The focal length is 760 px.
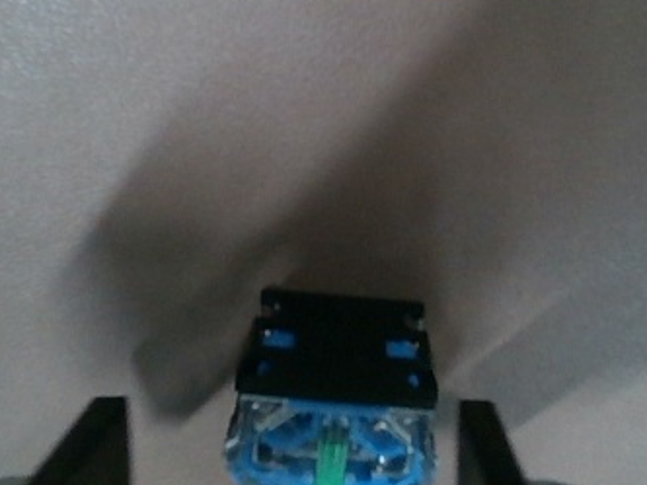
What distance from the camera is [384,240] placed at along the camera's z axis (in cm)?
14.8

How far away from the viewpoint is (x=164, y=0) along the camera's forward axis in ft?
0.41

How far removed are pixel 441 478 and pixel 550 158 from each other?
0.280ft

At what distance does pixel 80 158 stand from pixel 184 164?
0.02m

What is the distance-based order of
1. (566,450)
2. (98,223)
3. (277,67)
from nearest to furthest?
(277,67) → (98,223) → (566,450)

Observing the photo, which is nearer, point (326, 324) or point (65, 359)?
point (326, 324)

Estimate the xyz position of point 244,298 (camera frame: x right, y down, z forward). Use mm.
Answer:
(-16, 11, 158)

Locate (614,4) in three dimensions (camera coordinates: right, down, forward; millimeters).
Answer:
(48, -39, 120)

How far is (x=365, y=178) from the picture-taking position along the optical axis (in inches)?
5.53

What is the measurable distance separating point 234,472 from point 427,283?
0.05 metres

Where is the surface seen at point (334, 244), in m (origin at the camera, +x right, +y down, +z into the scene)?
(0.002, 0.000, 0.149)

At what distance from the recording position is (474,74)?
0.420ft

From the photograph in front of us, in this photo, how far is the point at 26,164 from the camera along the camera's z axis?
5.63 inches

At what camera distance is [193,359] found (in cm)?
16.7

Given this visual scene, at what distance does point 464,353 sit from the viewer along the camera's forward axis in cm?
16.2

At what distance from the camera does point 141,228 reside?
0.15m

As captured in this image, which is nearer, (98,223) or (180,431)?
(98,223)

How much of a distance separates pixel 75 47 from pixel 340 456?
8.5 centimetres

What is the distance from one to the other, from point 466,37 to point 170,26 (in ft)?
0.17

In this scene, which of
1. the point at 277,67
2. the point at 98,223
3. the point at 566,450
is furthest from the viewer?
the point at 566,450

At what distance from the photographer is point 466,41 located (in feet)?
0.41

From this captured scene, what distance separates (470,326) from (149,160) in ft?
0.24
